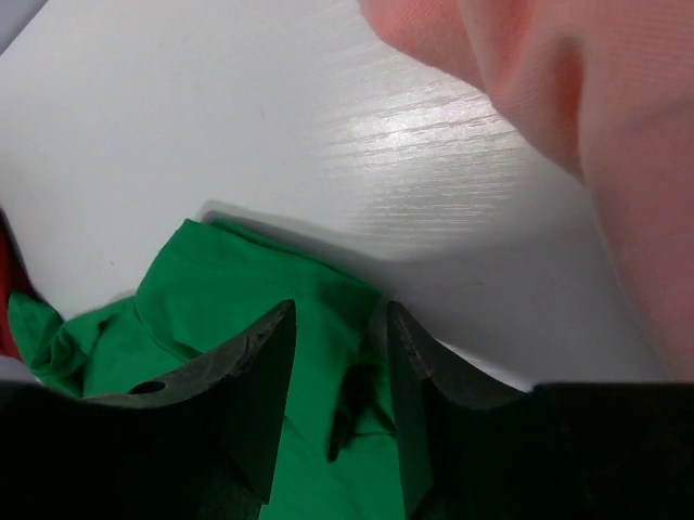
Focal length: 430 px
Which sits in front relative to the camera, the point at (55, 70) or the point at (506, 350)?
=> point at (506, 350)
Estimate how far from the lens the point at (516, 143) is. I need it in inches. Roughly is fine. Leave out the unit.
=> 4
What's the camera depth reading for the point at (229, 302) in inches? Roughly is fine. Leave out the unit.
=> 8
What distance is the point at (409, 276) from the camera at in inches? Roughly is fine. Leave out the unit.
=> 6
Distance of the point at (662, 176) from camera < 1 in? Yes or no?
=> No.
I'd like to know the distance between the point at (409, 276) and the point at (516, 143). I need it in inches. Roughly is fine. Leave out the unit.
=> 2
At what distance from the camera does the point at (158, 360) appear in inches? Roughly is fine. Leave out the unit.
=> 11
